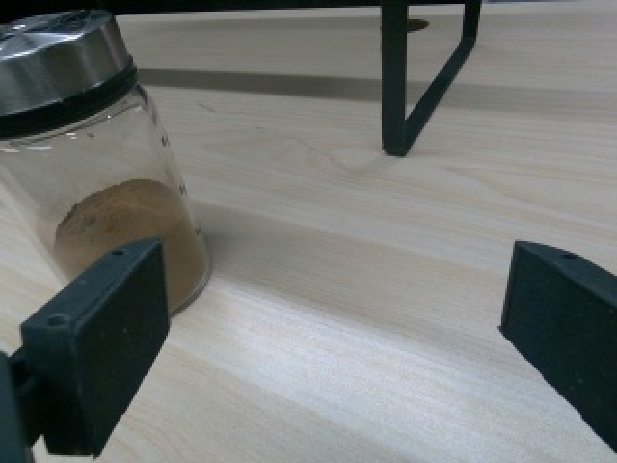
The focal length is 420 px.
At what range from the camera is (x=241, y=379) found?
16.8 cm

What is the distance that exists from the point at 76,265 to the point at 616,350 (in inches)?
7.18

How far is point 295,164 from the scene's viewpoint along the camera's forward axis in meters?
0.309

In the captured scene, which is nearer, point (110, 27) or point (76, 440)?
point (76, 440)

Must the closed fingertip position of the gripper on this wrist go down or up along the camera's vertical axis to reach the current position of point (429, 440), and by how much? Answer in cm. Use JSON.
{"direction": "down", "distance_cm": 6.4}

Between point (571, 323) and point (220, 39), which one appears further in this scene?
point (220, 39)

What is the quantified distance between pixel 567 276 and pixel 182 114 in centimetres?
40.1

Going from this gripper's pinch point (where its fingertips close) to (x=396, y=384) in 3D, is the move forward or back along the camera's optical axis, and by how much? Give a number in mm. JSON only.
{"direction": "forward", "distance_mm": 47}

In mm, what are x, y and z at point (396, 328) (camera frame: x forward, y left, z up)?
(181, -37, -42)

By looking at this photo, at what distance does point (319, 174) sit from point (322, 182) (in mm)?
11

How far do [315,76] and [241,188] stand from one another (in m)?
0.245

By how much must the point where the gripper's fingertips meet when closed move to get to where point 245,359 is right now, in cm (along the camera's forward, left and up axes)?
(6.2, 3.2, -4.7)

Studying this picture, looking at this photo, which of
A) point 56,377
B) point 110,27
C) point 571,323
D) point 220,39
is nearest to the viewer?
point 56,377

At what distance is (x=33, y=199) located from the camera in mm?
155

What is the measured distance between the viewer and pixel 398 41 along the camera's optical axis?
0.246 m

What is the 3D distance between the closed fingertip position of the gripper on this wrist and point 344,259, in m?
0.109

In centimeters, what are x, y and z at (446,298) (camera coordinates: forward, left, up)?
(19.2, -6.2, -3.0)

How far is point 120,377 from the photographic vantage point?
2.76 inches

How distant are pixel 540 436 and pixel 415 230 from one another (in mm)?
117

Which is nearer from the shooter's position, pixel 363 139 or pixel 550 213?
pixel 550 213

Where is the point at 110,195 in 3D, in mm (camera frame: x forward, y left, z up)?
(163, 78, 14)

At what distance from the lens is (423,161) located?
0.967 feet

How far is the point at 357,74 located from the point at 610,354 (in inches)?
17.28

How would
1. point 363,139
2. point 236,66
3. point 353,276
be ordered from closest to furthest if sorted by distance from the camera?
point 353,276
point 363,139
point 236,66

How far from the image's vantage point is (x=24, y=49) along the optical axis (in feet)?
0.417

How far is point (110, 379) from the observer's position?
67mm

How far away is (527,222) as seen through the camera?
22.9cm
